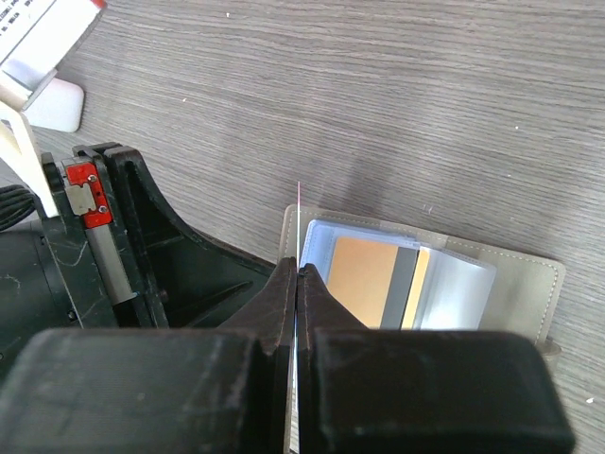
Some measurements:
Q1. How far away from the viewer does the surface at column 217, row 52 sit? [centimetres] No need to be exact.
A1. 28 cm.

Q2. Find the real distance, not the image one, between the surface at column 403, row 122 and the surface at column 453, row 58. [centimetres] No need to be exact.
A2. 4 cm.

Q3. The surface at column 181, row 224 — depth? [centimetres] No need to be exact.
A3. 15 cm.

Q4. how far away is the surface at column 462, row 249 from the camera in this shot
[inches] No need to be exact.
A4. 8 in.

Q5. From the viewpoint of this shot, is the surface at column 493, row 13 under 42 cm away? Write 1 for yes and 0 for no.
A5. 1

